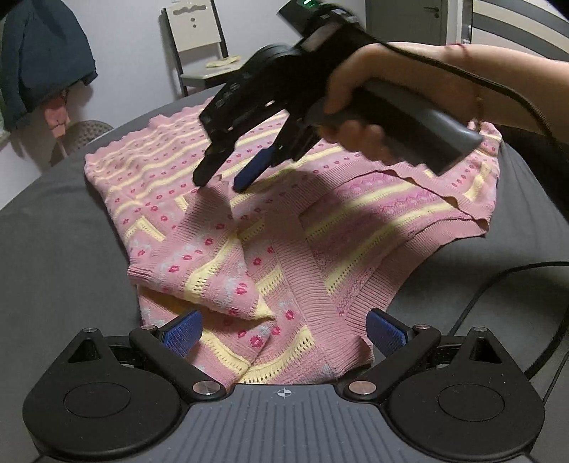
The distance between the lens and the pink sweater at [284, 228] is 23.1 centimeters.
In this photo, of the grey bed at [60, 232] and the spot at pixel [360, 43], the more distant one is the grey bed at [60, 232].
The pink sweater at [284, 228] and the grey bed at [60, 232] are 29.0 centimeters apart.
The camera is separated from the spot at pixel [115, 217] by 24.6 centimeters.
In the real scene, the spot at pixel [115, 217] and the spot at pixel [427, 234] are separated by 31.0 centimeters, point to point.
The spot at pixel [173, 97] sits 142.7 centimeters from the camera.
